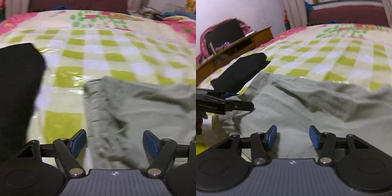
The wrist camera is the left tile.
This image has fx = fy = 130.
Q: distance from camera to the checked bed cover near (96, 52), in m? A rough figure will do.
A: Close to 0.34 m.
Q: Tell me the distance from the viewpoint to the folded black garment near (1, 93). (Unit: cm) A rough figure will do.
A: Roughly 16 cm from the viewpoint.
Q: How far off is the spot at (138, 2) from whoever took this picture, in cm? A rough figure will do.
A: Somewhere near 163 cm.
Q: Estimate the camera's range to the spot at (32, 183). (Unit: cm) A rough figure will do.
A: Estimated at 5 cm.
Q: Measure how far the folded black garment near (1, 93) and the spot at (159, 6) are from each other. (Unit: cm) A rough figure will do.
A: It comes to 256 cm.
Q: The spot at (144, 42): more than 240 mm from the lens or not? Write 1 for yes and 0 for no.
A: 1
